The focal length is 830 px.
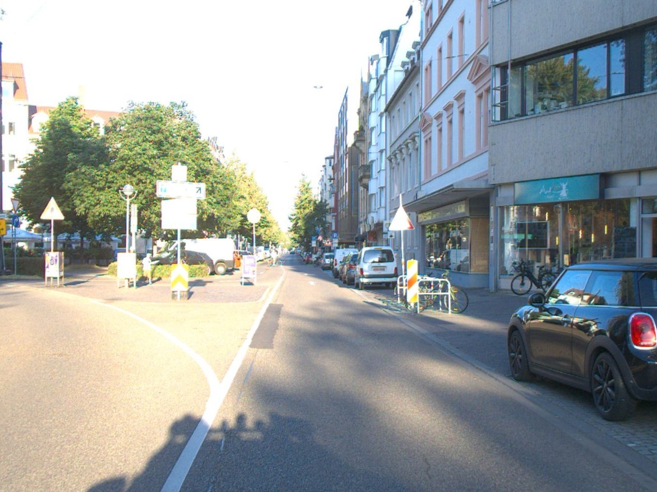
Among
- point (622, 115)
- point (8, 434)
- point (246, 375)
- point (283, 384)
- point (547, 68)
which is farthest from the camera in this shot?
point (547, 68)

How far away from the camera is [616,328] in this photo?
757 centimetres

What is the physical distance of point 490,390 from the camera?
9433 millimetres

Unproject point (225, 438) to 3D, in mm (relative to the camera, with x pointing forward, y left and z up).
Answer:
(6927, 863, -1536)

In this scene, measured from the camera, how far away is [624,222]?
1117 inches

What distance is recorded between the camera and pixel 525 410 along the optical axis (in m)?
8.24

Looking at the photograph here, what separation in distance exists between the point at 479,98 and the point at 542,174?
714 cm

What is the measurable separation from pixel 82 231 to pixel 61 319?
46916mm

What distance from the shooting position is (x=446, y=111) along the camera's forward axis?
39.2m

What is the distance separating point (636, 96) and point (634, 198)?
277cm

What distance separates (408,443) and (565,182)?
20.4 meters

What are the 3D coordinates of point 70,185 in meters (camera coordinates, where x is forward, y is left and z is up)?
(46.09, 14.35, 3.21)

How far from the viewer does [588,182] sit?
24.9 m

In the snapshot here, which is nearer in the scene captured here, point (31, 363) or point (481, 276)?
point (31, 363)

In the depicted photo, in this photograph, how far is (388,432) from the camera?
7.19m

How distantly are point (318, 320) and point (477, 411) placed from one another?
11.3 m

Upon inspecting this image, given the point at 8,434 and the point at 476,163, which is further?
the point at 476,163

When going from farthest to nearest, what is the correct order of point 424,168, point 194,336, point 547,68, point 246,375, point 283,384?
point 424,168 → point 547,68 → point 194,336 → point 246,375 → point 283,384

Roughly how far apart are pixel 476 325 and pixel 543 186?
10.3 meters

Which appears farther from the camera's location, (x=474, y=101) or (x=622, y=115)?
(x=474, y=101)

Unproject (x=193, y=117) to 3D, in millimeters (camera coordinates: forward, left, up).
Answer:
(57716, 9369, 8481)

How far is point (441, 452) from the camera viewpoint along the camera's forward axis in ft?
21.5

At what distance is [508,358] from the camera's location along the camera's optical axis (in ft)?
40.5
